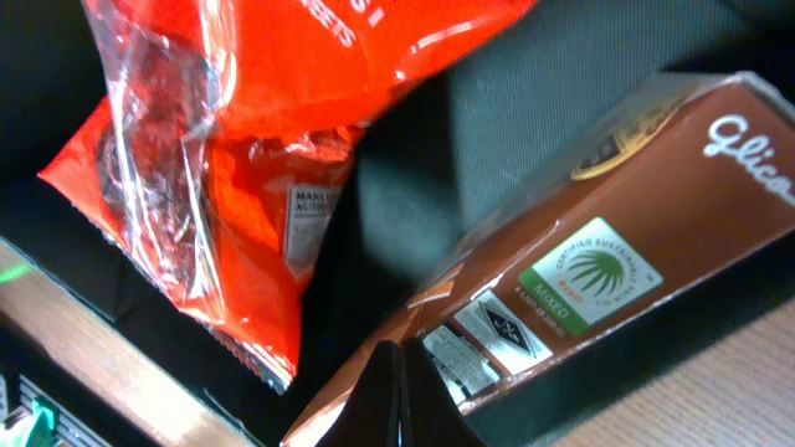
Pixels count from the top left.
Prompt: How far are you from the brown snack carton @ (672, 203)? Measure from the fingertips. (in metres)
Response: 0.067

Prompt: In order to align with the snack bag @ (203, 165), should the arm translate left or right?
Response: left

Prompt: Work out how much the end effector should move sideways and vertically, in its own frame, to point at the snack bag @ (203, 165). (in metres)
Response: 0.048 left, then 0.042 up

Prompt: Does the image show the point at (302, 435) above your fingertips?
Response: no

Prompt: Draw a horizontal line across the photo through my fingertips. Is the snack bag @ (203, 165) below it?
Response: no

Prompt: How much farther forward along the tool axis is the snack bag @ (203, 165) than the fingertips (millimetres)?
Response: 26

